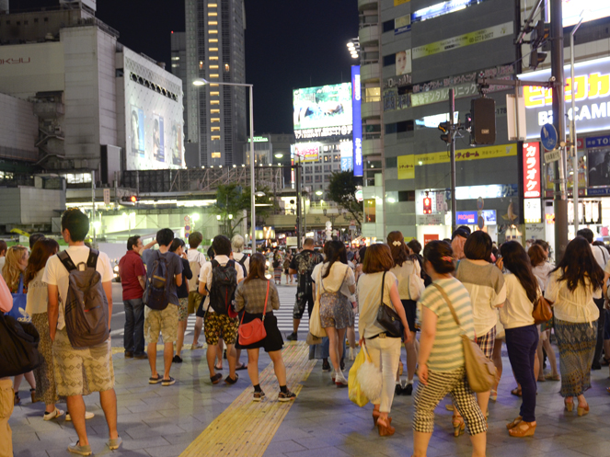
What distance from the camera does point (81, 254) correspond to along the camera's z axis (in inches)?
205

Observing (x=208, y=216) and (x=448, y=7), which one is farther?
(x=208, y=216)

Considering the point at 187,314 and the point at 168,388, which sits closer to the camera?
the point at 168,388

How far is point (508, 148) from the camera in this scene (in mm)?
38487

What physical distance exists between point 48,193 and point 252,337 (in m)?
70.9

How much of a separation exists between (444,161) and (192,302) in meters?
36.4

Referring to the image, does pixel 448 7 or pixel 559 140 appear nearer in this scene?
pixel 559 140

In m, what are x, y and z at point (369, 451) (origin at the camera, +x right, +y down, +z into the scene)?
(0.58, 2.01, 5.14)

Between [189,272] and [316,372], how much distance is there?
8.28 feet

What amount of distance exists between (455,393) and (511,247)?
6.29 ft

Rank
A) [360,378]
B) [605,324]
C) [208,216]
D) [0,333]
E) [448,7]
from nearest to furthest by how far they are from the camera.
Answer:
[0,333] < [360,378] < [605,324] < [448,7] < [208,216]

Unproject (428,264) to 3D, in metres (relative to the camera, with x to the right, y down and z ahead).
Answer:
(0.98, 0.29, 4.54)

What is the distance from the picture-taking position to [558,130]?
970 cm

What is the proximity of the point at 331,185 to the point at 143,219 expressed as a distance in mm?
25592

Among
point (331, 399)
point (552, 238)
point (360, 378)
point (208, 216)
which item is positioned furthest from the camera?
point (208, 216)

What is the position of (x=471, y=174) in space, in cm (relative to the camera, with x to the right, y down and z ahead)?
(1177, -384, 4043)

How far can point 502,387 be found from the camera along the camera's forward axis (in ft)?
24.0

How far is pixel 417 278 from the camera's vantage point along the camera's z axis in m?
7.23

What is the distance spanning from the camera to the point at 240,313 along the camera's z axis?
7102 millimetres

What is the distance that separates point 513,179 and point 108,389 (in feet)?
120

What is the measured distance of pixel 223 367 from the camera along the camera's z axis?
910 centimetres

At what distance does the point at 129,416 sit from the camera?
21.0ft

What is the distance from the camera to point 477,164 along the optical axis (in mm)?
39996
